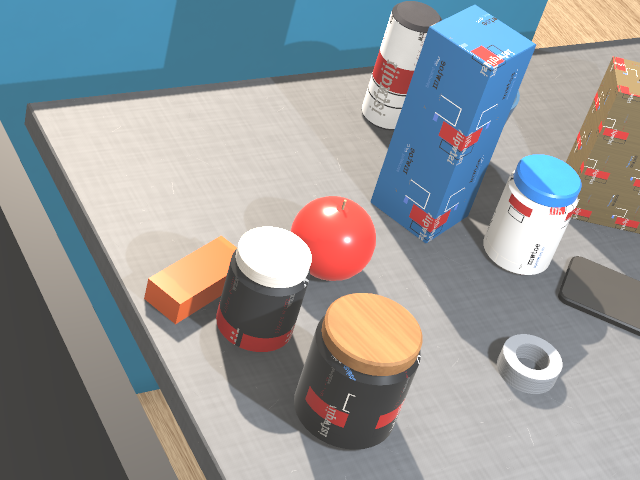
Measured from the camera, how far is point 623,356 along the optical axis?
52.89 inches

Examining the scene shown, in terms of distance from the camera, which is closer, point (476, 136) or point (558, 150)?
point (476, 136)

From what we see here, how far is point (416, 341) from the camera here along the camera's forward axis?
3.738 ft

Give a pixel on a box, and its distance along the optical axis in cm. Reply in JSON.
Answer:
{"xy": [451, 121], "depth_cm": 131.5}

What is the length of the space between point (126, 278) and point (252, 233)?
5.33 inches

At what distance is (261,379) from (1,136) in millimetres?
523

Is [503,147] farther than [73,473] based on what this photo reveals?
Yes

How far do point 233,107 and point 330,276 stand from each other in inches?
10.88

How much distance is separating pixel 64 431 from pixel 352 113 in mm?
911

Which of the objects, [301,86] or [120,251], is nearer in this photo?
[120,251]

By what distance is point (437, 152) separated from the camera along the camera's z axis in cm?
134.1

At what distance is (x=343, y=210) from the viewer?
1291mm

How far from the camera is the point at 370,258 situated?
1.309m

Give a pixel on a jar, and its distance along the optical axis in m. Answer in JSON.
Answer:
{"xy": [358, 371], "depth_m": 1.118}

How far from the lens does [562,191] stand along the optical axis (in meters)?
1.335

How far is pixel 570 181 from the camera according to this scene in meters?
1.349

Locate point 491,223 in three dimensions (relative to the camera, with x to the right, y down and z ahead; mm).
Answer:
(167, -16, 1393)

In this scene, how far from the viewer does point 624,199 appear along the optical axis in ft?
4.793

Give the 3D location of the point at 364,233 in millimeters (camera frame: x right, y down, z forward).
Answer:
(40, -6, 1289)
